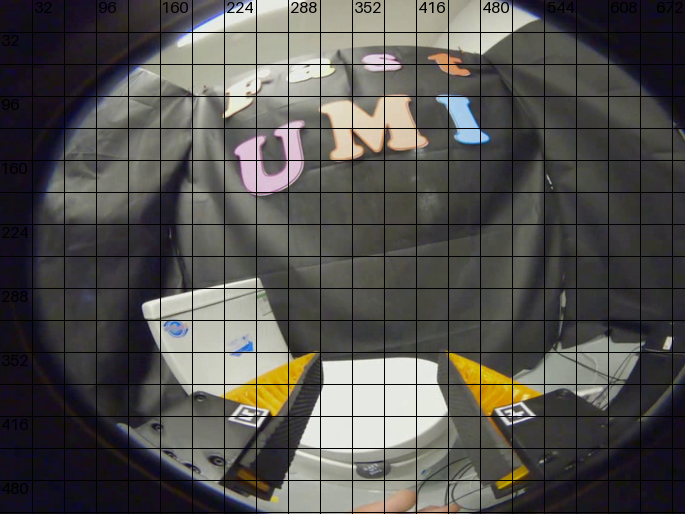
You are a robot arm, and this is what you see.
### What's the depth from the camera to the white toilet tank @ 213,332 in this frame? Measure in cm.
43.3 centimetres

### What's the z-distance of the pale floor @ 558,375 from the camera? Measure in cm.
47.2 centimetres

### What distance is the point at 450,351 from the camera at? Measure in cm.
68.8 centimetres

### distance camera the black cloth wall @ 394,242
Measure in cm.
75.5 centimetres

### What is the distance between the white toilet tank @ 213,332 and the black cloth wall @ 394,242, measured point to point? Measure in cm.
61.0 centimetres

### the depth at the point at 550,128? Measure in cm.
61.7 centimetres

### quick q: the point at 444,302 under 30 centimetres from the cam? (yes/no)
no

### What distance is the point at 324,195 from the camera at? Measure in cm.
76.8 centimetres

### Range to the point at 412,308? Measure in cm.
73.5 centimetres

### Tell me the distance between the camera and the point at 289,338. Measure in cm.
77.6 centimetres

